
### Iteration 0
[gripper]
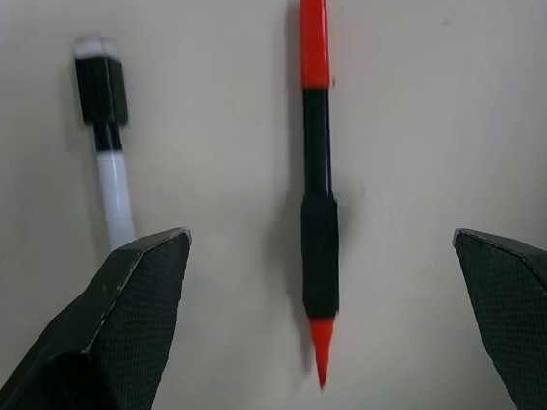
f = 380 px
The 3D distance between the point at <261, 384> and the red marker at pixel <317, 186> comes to eight centimetres.

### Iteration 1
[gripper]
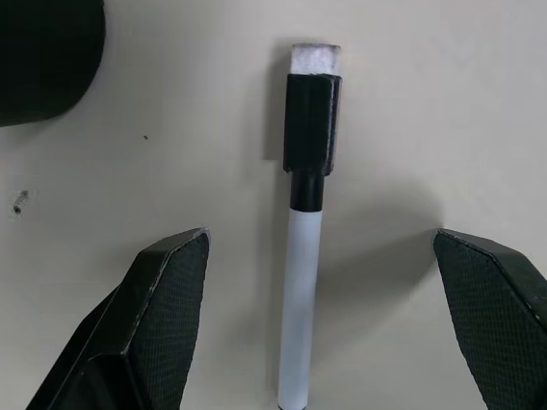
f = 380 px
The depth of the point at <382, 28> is nine centimetres.

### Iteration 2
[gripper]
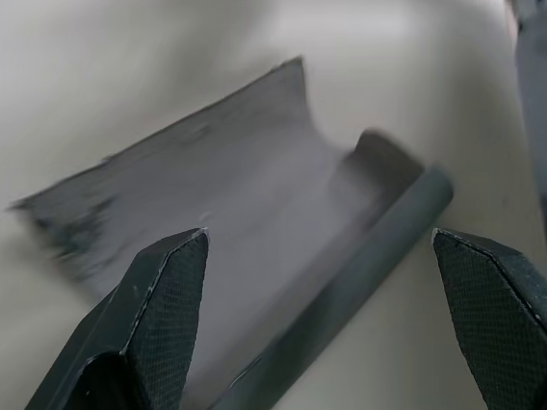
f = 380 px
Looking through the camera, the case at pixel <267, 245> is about seventeen centimetres away.

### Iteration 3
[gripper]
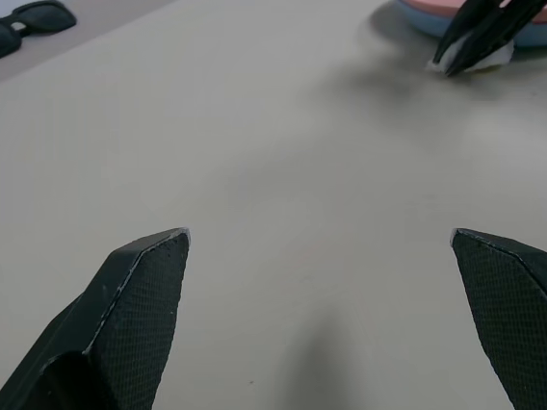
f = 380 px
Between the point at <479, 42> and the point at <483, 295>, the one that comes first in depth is the point at <483, 295>.

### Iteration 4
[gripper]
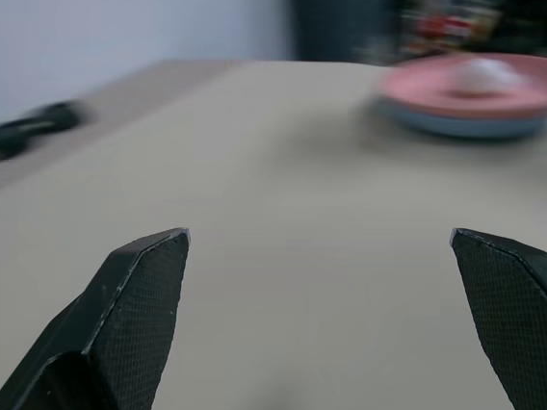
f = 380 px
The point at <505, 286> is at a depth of eight centimetres.
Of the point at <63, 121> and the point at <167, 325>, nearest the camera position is the point at <167, 325>.
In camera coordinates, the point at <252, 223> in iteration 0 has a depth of fourteen centimetres.
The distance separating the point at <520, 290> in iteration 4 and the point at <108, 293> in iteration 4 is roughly eight centimetres.
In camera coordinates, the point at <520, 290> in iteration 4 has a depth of seven centimetres.
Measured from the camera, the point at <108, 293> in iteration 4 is seven centimetres away.
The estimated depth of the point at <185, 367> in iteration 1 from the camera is eight centimetres.
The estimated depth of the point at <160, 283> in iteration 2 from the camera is seven centimetres.
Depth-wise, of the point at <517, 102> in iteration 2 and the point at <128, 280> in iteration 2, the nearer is the point at <128, 280> in iteration 2.
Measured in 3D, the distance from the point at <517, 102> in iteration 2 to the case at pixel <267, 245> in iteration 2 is twenty-two centimetres.
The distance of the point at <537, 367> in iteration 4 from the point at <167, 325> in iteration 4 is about seven centimetres.
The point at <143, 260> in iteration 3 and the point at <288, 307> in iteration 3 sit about nine centimetres from each other.
